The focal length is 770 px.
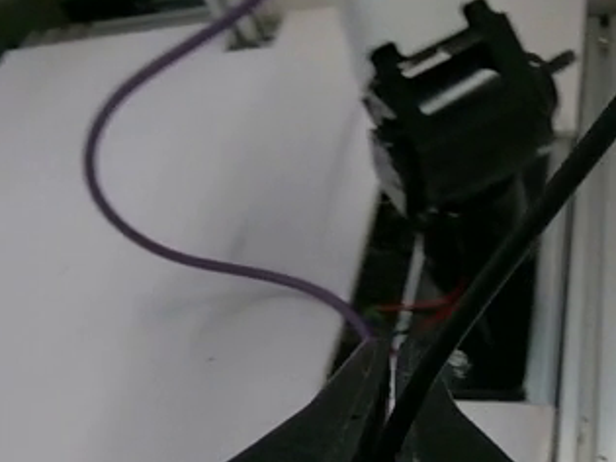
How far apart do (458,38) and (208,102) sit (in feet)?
1.215

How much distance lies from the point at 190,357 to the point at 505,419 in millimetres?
201

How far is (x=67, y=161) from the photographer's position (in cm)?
68.1

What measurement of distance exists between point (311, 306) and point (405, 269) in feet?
0.201

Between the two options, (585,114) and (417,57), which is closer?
(417,57)

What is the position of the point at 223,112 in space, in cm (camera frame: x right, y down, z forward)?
(-6.7, -9.7, 65.0)

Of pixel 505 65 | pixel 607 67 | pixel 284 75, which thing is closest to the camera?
pixel 505 65

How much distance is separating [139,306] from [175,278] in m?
0.029

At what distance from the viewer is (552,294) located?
0.410m

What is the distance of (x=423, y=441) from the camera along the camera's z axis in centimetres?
9.1

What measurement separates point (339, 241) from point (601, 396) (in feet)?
0.655

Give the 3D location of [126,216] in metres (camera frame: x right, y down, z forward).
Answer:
(-0.133, -0.011, 0.598)

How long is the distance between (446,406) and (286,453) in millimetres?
26

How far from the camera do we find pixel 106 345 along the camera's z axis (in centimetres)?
50.9

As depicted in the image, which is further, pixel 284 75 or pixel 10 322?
pixel 284 75

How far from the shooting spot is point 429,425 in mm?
96

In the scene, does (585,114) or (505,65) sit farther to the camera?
(585,114)

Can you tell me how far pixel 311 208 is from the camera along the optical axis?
532mm

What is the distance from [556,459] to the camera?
35.1 centimetres

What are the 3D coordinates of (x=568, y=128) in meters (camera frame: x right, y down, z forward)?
(0.172, -0.069, 0.494)

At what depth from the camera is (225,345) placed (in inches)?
18.62

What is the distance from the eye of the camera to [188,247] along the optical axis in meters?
0.548

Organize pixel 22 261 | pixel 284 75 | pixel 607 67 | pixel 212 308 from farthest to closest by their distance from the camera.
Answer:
pixel 284 75 > pixel 22 261 > pixel 607 67 > pixel 212 308
